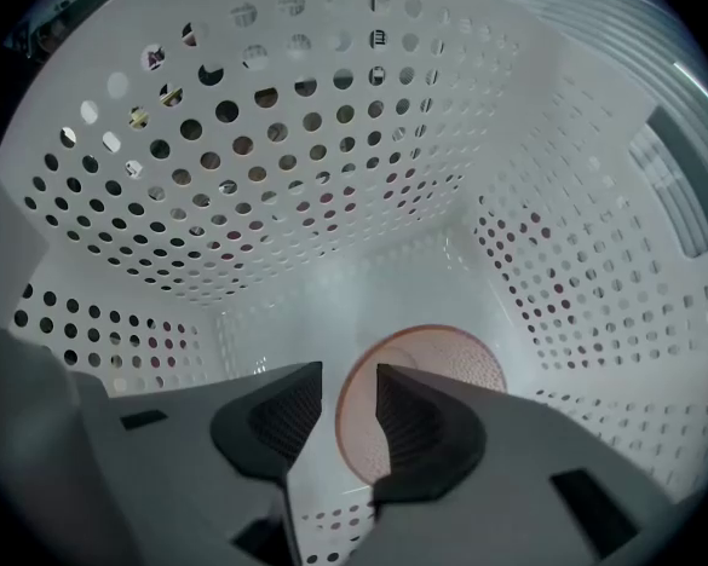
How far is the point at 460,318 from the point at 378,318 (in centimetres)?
10.1

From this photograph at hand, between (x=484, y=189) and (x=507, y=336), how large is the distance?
183 mm

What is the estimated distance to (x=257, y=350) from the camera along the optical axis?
0.18 metres

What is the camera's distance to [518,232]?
0.15 metres

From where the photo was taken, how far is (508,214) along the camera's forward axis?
151mm

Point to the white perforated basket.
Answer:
(271, 179)

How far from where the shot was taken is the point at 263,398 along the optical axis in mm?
64

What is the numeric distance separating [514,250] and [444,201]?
98 mm

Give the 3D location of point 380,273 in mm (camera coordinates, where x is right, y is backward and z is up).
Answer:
(30, -205, 10)

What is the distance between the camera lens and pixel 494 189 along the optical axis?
0.496 feet

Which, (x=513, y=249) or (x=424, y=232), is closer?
(x=513, y=249)

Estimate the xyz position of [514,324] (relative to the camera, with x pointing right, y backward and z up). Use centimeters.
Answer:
(20.9, -19.0, -5.6)

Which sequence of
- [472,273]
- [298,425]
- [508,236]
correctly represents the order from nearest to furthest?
[298,425]
[508,236]
[472,273]

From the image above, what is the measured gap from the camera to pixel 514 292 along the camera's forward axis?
0.18 metres

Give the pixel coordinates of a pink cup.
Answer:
(433,365)

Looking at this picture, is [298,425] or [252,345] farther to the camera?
[252,345]

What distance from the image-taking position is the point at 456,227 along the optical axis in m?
0.22

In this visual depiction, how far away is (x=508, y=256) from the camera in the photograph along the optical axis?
17.2 centimetres

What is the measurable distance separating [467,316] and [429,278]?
6.7 centimetres
